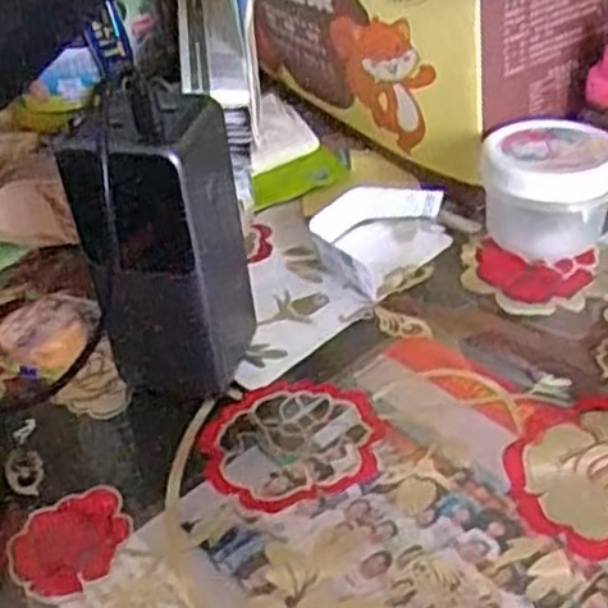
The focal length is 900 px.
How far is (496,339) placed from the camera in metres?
0.419

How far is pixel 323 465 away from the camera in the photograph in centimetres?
37.4

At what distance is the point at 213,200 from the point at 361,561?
152 mm

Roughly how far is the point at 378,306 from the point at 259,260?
0.253 ft

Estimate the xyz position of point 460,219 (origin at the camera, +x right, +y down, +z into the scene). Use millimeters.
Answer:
(85, -46, 493)

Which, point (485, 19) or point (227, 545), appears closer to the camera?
point (227, 545)

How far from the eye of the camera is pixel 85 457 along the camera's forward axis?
1.282 feet

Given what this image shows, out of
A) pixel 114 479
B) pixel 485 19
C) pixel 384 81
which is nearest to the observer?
pixel 114 479

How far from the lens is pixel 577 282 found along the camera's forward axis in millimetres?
449

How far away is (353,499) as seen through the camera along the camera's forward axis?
359 mm

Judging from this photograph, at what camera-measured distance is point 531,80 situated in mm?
472

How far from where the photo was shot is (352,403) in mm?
398

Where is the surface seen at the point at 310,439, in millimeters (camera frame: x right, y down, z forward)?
(3, 57, 384)

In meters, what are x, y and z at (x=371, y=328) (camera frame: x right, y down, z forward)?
(0.033, 0.012, 0.437)

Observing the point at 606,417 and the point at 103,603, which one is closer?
the point at 103,603

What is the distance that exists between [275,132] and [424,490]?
0.893ft

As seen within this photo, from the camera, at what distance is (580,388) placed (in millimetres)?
395

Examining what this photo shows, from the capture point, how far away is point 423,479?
364 millimetres

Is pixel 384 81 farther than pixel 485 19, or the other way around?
pixel 384 81

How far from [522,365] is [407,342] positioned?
0.174ft

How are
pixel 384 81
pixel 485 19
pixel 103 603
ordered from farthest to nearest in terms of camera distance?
pixel 384 81, pixel 485 19, pixel 103 603

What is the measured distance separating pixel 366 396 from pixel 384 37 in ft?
0.637

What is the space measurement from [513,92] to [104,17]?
257mm
